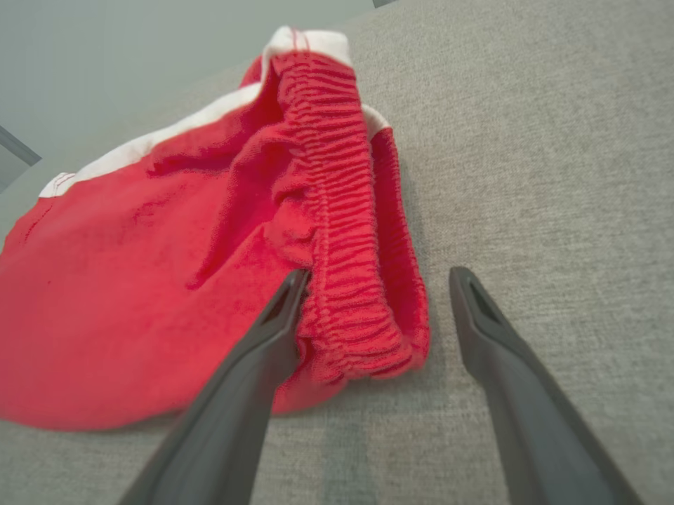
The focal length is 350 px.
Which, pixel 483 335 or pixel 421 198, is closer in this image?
pixel 483 335

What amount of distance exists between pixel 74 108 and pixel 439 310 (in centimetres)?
103.1

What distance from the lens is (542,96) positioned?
13.9 centimetres

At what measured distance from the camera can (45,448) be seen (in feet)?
0.530

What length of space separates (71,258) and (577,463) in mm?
217

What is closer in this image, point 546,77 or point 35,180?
point 546,77

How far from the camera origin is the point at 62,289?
177mm

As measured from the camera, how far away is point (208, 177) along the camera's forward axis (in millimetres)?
162

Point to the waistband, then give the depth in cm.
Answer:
(345, 210), 9.5 cm

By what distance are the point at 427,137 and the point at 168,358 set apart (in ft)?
0.455

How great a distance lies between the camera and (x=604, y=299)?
9.2cm

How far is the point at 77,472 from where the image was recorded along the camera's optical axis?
0.147 m

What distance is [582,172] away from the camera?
113mm

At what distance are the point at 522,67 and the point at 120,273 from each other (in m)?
0.211

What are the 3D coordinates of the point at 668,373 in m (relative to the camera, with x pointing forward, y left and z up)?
(0.078, -0.083, -0.030)

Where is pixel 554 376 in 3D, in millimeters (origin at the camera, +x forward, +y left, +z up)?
(88, -59, -34)

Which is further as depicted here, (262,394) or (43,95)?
(43,95)

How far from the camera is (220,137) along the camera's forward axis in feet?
0.455
